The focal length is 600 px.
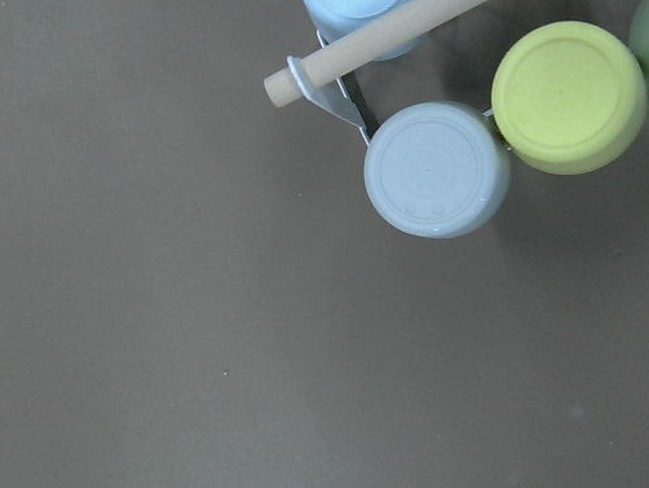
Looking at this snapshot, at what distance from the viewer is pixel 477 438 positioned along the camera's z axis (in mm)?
421

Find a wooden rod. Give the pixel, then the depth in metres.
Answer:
(458, 4), 0.231 metres

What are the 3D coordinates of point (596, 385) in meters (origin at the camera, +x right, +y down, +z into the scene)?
(0.184, 0.095, 0.399)

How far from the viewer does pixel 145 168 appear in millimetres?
453

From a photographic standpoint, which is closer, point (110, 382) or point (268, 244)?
point (268, 244)

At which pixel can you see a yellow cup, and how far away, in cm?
[570,99], 23.7 cm

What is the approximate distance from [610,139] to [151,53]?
331 mm

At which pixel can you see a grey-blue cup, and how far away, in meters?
(437, 170), 0.253 meters

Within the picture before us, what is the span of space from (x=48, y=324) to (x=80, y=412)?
0.243ft

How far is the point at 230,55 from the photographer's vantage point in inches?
16.91

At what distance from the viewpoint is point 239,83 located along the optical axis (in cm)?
43.0

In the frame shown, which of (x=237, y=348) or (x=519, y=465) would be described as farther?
(x=237, y=348)

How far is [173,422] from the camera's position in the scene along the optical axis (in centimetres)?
47.2

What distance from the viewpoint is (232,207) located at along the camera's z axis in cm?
44.2

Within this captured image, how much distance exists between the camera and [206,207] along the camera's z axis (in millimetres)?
447

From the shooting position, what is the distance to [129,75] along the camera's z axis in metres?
0.448

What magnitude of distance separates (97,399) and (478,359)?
296 mm

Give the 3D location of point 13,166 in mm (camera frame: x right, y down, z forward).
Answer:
(-241, -60, 477)

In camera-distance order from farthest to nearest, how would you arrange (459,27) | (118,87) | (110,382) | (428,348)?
(110,382), (118,87), (428,348), (459,27)

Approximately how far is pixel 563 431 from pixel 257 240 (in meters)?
0.251
